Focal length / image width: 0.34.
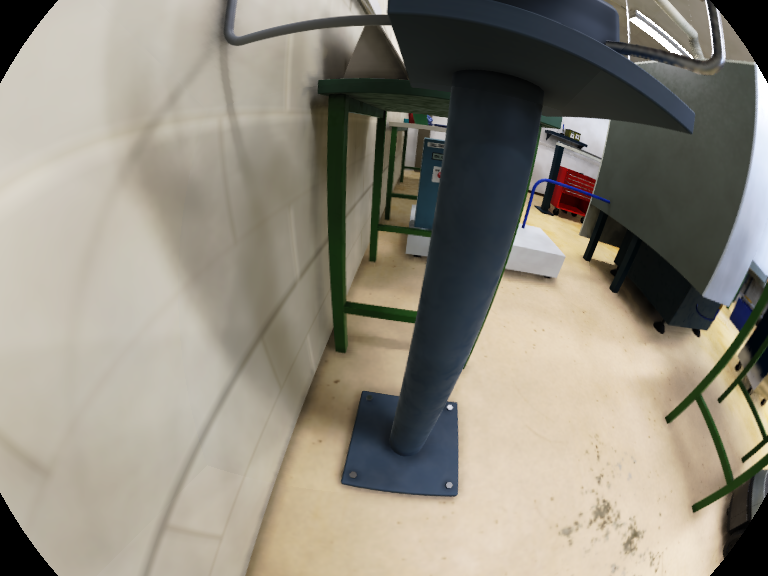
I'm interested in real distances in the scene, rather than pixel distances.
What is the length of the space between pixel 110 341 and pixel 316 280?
0.643 m

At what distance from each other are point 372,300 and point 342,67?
0.980 m

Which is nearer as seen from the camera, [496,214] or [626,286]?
[496,214]

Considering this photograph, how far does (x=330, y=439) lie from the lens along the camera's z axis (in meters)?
0.680

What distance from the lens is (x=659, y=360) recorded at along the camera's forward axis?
2.990 ft

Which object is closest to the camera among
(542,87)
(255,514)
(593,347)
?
(542,87)

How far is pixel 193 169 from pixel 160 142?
64 mm

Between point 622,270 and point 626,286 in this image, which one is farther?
point 626,286

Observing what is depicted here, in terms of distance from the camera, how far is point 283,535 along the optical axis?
1.374 ft

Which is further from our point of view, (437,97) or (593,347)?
(593,347)

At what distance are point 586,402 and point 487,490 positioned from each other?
1.920 ft

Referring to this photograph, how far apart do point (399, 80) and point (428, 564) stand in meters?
1.125

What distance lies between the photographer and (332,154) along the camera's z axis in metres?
0.561

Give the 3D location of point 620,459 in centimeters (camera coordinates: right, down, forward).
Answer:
(88.5, 64.2, 53.7)

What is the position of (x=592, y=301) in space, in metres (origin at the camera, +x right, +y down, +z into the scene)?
(1.396, 0.090, 1.367)

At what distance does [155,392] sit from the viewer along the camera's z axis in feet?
0.683

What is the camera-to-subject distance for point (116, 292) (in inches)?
6.20

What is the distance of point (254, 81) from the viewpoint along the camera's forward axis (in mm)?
284

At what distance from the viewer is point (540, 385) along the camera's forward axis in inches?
33.95

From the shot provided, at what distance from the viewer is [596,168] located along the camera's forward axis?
345.6 cm

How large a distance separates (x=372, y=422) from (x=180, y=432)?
1.878ft

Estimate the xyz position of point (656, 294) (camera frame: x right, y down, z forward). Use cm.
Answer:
(200.8, 4.8, 118.1)

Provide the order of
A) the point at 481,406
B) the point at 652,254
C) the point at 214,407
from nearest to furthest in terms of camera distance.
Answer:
the point at 214,407 → the point at 481,406 → the point at 652,254
